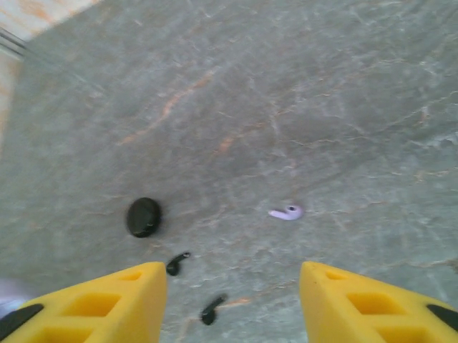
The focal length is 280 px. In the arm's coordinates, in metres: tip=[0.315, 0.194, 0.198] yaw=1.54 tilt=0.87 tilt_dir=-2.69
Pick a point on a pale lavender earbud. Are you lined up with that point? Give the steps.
Pale lavender earbud: pixel (293, 212)
Going straight down, the gripper lands at: (331, 260)
Offset right in the image ≈ -0.031 m
Offset up in the image ≈ 0.044 m
Image right, in the arm's axes = (cos(yaw), sin(yaw)) = (cos(1.54), sin(1.54)) = (0.031, 1.000)
Image up, in the arm's axes = (-sin(yaw), cos(yaw)) = (-1.000, 0.031)
Move = offset right × image right + offset up × image up = -0.031 × (0.031, 1.000) + 0.044 × (-1.000, 0.031) = (-0.045, -0.030) m
Target = tip + move = (0.315, 0.194) + (-0.045, -0.030) = (0.270, 0.164) m
Distance to move = √((-0.045)² + (-0.030)²) = 0.054 m
Lined up (within 0.02 m)? 0.054 ≥ 0.02, so no
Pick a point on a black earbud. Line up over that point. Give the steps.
Black earbud: pixel (172, 268)
Going straight down, the gripper lands at: (331, 260)
Offset right in the image ≈ -0.169 m
Offset up in the image ≈ -0.010 m
Image right, in the arm's axes = (cos(yaw), sin(yaw)) = (cos(1.54), sin(1.54)) = (0.031, 1.000)
Image up, in the arm's axes = (-sin(yaw), cos(yaw)) = (-1.000, 0.031)
Move = offset right × image right + offset up × image up = -0.169 × (0.031, 1.000) + (-0.010) × (-1.000, 0.031) = (0.005, -0.169) m
Target = tip + move = (0.315, 0.194) + (0.005, -0.169) = (0.320, 0.025) m
Distance to move = √(0.005² + (-0.169)²) = 0.169 m
Lined up to begin with (within 0.02 m)? 0.169 ≥ 0.02, so no
